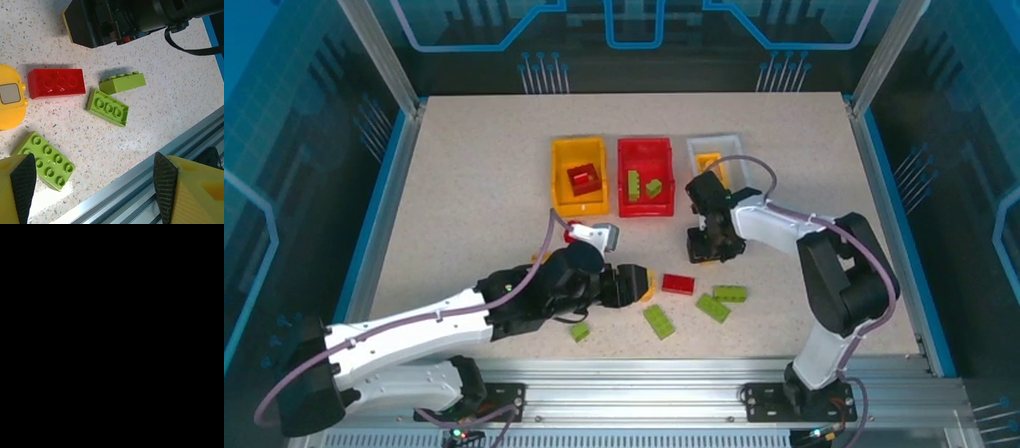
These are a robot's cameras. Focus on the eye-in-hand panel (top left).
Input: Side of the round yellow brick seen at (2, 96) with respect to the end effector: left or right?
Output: left
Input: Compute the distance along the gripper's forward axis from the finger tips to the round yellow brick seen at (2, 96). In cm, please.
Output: 11.6
